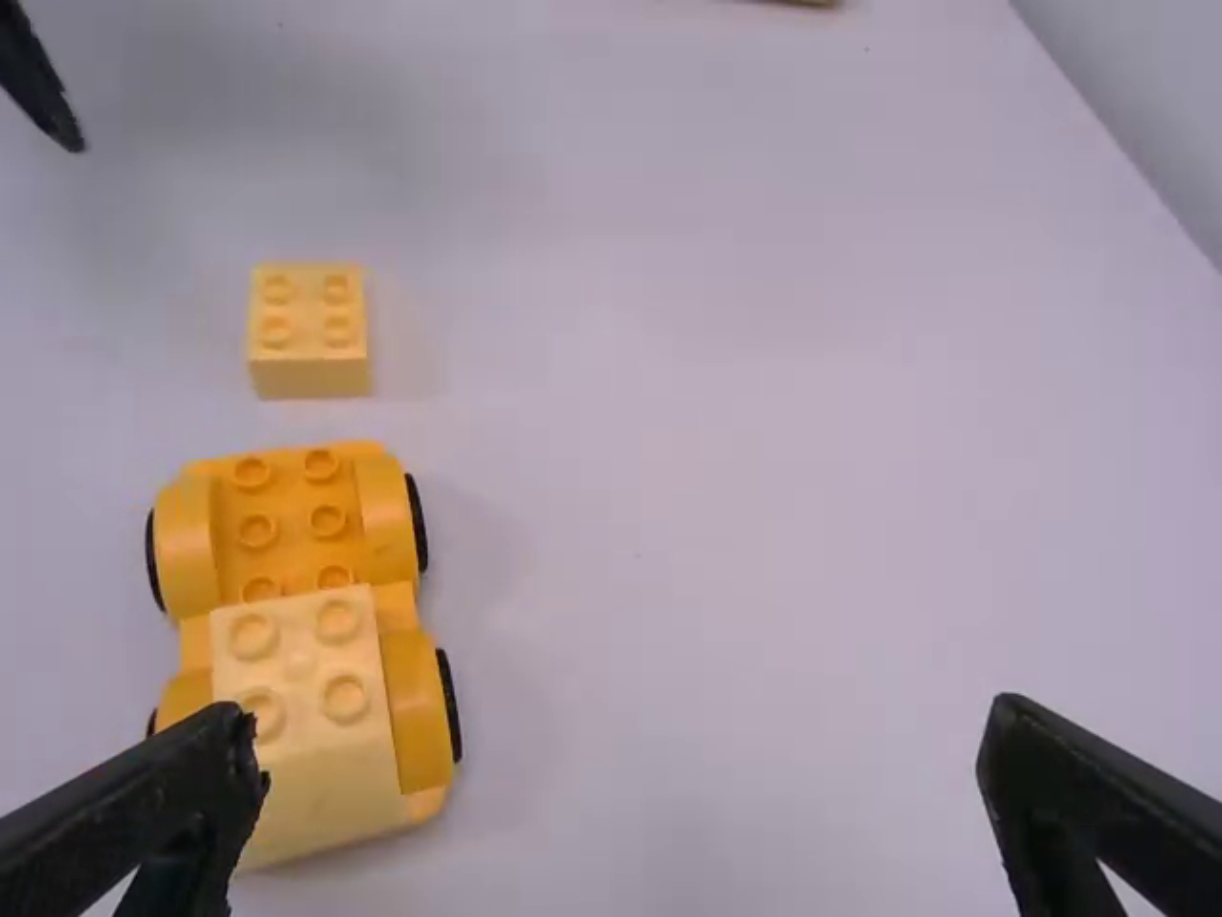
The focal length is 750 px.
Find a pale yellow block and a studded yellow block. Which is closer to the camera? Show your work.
Pale yellow block: at (298, 660), depth: about 15.0 cm
Studded yellow block: at (308, 335), depth: about 21.3 cm
Comparison: 15.0 < 21.3
Closer to the camera: pale yellow block
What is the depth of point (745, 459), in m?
0.25
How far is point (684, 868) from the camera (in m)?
0.18
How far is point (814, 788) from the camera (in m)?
0.20
